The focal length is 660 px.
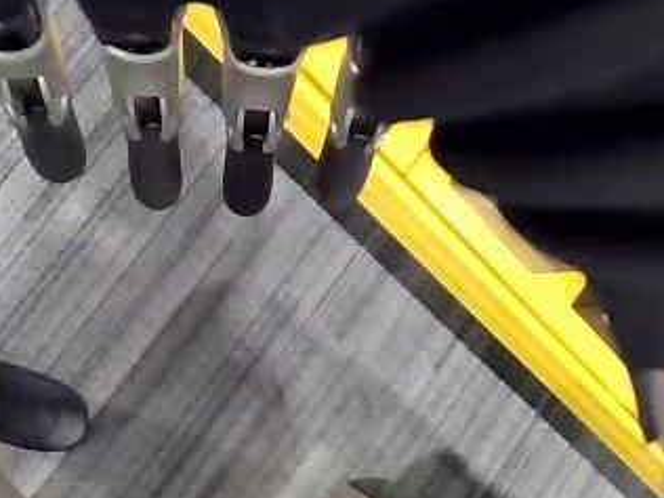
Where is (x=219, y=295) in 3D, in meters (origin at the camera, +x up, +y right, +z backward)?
(-0.042, -0.103, -0.598)

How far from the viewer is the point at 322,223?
643 mm

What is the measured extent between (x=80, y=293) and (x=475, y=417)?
1.371 feet

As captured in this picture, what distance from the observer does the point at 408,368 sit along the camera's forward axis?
66.9 cm

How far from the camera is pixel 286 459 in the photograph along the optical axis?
61.2 cm

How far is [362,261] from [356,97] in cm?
56.8

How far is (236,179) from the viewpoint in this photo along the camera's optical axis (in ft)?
0.612

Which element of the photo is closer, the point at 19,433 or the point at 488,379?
the point at 19,433

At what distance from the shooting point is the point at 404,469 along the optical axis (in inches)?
25.97

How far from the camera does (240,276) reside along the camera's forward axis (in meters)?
0.608

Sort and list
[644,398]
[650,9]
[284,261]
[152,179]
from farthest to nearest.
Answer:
[284,261] > [152,179] > [644,398] > [650,9]

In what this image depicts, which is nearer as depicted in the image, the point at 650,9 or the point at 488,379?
the point at 650,9

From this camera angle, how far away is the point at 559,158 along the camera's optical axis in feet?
0.266

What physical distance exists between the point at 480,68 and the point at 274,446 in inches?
22.66

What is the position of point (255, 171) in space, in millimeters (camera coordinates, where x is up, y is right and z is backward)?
(21, -21, -183)

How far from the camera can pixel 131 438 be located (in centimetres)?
55.7

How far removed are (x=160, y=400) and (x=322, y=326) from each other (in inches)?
6.70

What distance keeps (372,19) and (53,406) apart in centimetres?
53.0

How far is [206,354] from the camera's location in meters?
0.590

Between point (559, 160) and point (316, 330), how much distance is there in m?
0.560

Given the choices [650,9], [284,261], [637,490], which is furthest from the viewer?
[637,490]

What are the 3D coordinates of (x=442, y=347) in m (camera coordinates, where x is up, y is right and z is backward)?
(-0.102, 0.111, -0.684)

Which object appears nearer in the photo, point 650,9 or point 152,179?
point 650,9
